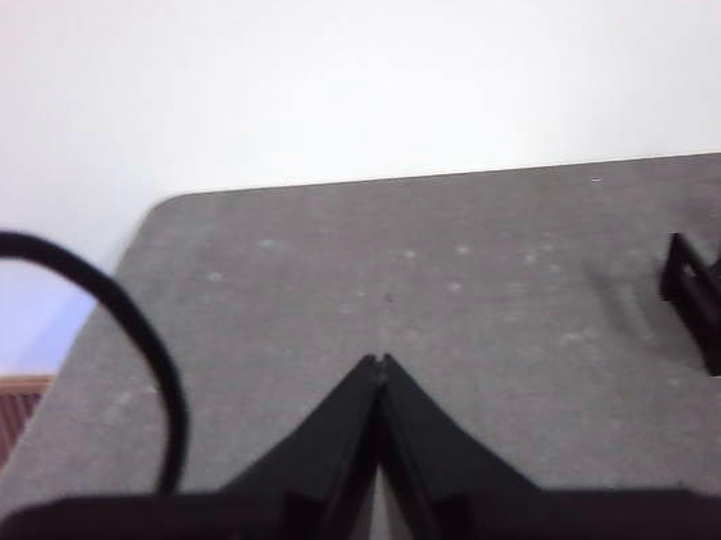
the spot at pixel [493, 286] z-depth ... 67.0 cm
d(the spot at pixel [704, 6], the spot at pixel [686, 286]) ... 38.4 cm
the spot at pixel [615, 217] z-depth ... 75.1 cm
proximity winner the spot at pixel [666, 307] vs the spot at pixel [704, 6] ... the spot at pixel [666, 307]
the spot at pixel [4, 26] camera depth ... 76.1 cm
